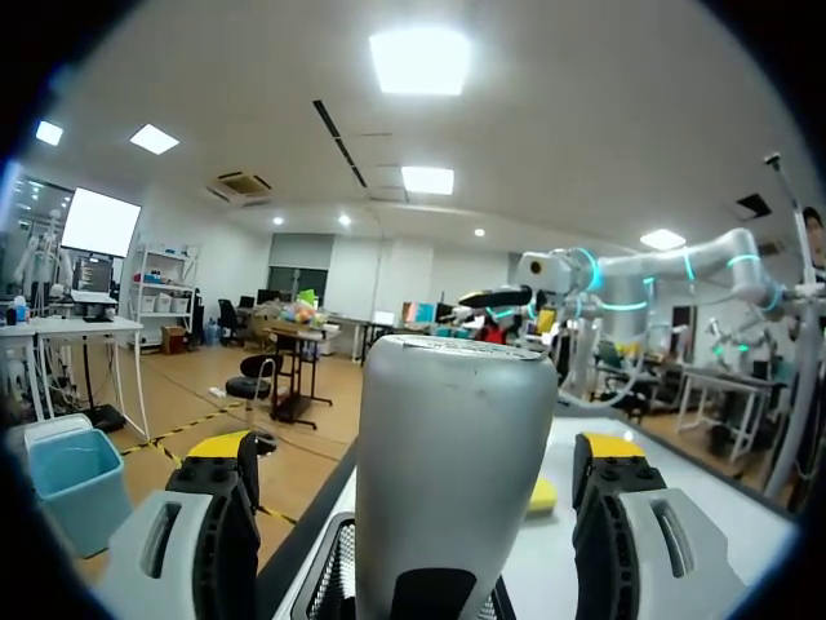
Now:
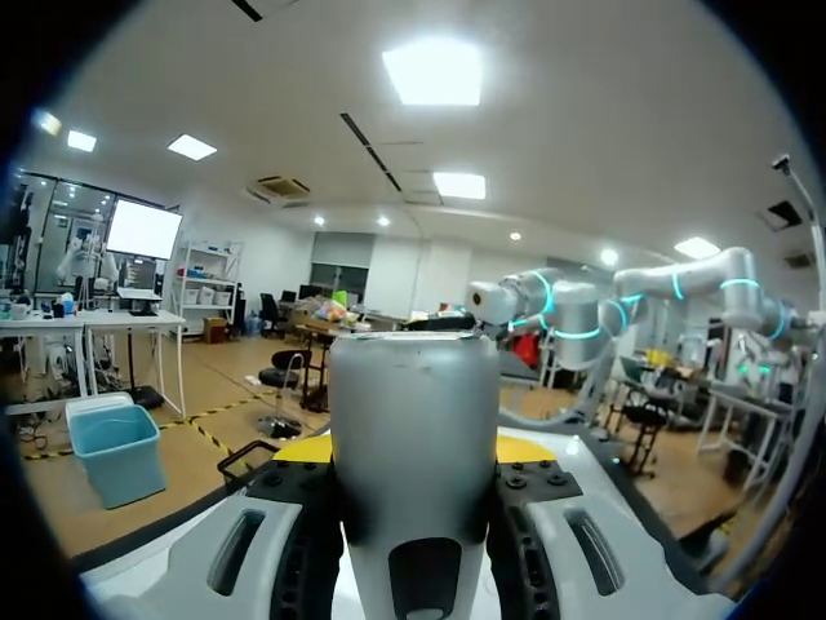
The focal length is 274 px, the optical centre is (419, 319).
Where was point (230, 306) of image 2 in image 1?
[188, 314]
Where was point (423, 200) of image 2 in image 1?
[388, 197]
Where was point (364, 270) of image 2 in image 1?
[323, 272]
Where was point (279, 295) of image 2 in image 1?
[237, 300]
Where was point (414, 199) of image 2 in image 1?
[379, 196]
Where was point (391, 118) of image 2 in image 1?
[367, 108]
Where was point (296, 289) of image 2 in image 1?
[254, 294]
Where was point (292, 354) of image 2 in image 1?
[263, 360]
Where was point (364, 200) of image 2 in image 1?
[326, 198]
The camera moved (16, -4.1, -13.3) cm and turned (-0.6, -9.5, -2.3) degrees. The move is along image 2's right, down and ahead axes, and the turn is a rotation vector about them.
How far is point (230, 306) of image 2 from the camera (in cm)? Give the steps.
Match in image 1: (188, 314)
Lens distortion: too large to triangulate
Depth: about 393.8 cm
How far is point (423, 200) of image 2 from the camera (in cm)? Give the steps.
Match in image 1: (388, 197)
Lens distortion: too large to triangulate
Depth: about 375.9 cm
